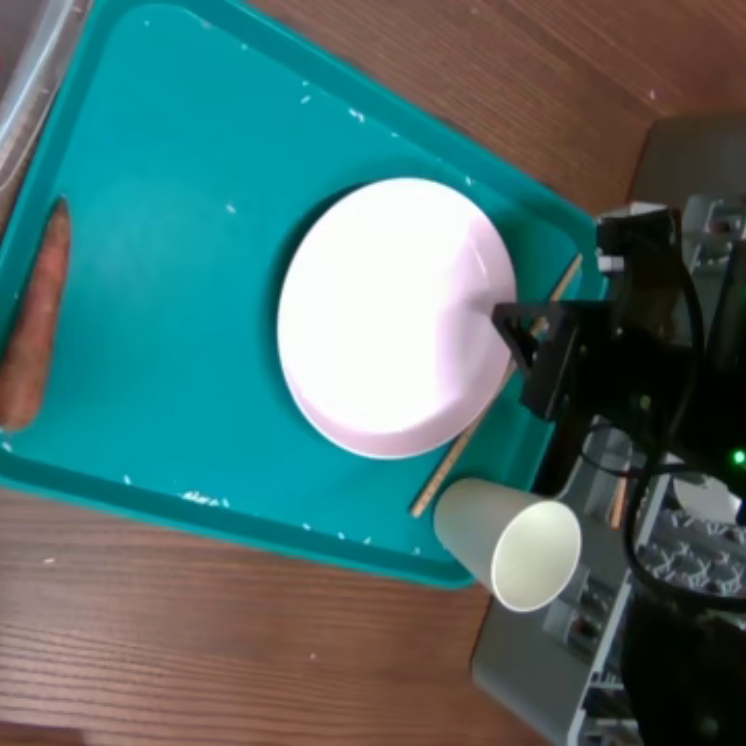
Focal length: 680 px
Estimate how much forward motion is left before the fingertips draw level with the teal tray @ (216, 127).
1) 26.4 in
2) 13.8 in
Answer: 2)
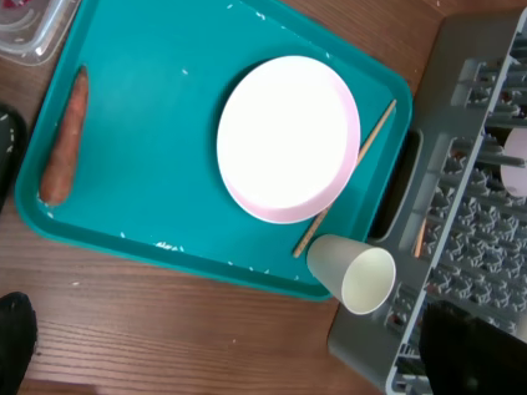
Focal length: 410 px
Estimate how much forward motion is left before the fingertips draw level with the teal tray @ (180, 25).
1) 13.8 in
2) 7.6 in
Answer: 1)
